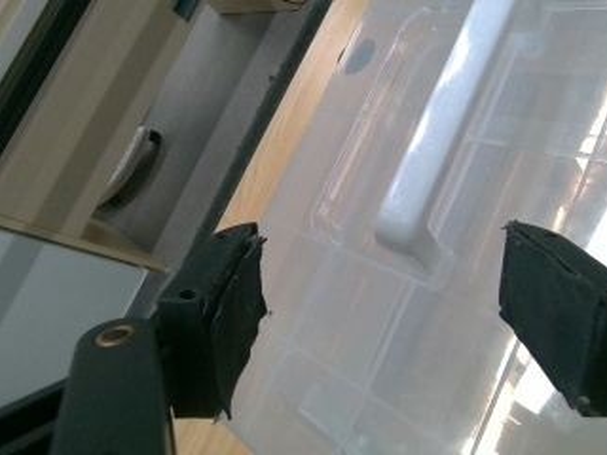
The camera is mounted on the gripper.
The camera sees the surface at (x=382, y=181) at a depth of 39 cm.
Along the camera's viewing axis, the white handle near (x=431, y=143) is 12 cm out.
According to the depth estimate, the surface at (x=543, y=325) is 8 cm from the camera.
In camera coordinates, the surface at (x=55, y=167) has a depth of 126 cm.
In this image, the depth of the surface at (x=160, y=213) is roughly 172 cm.
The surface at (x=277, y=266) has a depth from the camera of 44 cm.
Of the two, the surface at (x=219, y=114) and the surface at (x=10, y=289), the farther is the surface at (x=219, y=114).
